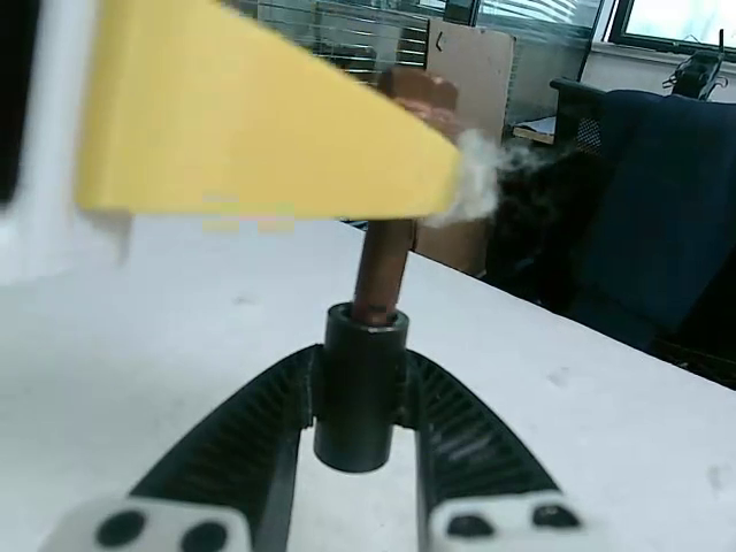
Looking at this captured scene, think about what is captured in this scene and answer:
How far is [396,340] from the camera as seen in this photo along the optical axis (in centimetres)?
12.3

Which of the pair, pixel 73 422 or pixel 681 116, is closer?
pixel 73 422

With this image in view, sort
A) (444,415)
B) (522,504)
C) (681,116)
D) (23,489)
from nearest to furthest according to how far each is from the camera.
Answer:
1. (522,504)
2. (444,415)
3. (23,489)
4. (681,116)

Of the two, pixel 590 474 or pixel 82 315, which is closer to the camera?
pixel 590 474

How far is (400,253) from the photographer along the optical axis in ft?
0.396

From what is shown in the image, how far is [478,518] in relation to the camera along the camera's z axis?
2.89 inches

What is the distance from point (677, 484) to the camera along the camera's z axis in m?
0.287

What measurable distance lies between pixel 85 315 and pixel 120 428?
118 mm

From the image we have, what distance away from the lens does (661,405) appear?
346mm

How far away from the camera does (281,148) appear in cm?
7.0

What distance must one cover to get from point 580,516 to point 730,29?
7.666ft

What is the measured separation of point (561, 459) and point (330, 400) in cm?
22.2

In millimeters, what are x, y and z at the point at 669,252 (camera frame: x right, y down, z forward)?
(238, -12, 407)

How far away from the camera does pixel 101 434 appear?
10.95 inches

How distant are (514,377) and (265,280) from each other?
21.1cm

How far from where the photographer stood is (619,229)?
431 millimetres

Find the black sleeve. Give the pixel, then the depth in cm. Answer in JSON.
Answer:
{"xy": [359, 385], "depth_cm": 12.2}

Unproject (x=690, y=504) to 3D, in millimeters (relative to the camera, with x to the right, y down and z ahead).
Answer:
(174, 125, 276)
